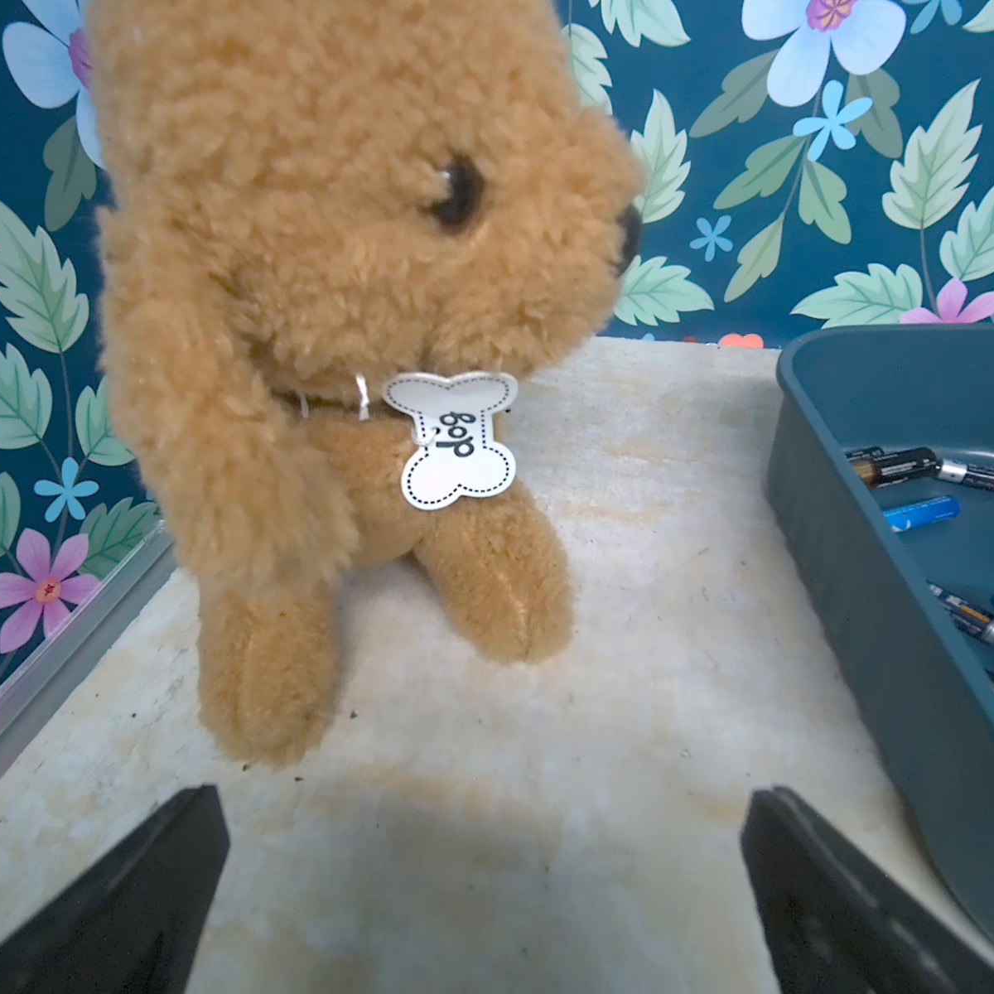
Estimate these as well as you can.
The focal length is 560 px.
In the end effector's frame, what displacement reaches the brown teddy bear at x=325, y=259? Roughly is fine. Write numbers in words.
=> Four centimetres to the left, eight centimetres up, seven centimetres forward.
